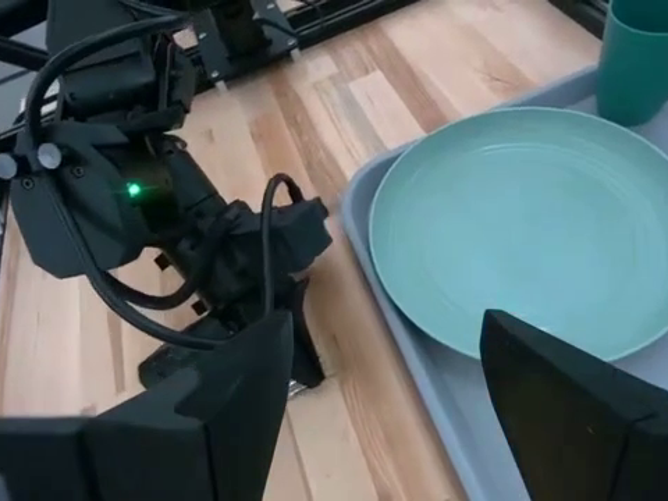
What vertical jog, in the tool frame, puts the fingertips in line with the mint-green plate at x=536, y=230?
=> Down 2.5 inches.
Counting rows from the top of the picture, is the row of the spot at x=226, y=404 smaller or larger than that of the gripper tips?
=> Larger.
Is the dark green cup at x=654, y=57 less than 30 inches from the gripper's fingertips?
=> Yes.
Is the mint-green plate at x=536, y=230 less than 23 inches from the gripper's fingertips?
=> Yes.
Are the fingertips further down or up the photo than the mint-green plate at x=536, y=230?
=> Down.
